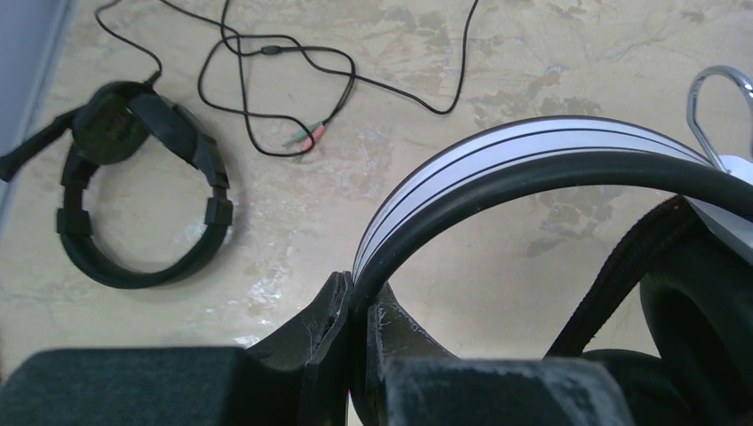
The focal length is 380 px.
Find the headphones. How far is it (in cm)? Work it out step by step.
Location: (126, 114)
Opposite edges: (67, 111), (201, 268)
Span in pixels = sqrt((201 - 67)**2 + (268 - 111)**2) = 206 px
True span ~ 19.1 cm
Distance from the camera = focal length * true span / span in pixels = 380 * 19.1 / 206 = 35.2 cm
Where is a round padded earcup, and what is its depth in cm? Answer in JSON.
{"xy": [696, 288], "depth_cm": 12.9}
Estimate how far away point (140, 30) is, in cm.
44.0
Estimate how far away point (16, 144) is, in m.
0.44
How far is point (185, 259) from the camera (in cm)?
33.5
